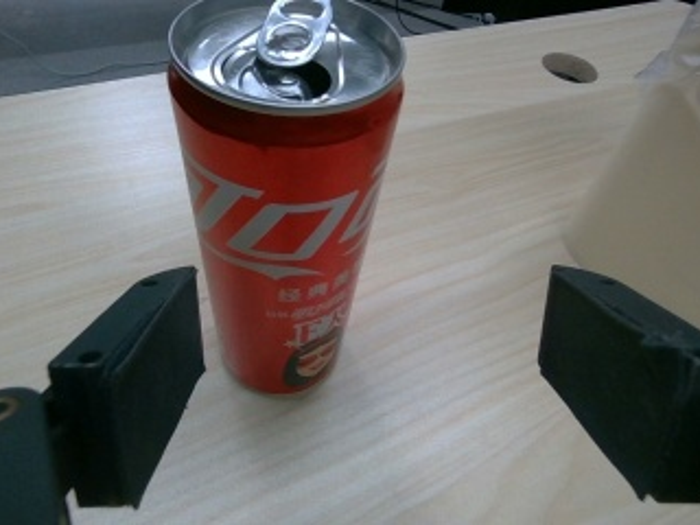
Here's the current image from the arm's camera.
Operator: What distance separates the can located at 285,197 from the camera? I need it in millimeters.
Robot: 110 millimeters
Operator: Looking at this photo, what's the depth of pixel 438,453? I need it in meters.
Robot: 0.20 meters
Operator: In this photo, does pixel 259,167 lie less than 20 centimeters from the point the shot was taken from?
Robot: yes
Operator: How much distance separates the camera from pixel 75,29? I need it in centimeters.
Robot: 153 centimeters
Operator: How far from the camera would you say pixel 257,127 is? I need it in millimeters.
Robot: 98 millimeters
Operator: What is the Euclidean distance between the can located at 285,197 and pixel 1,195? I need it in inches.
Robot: 9 inches
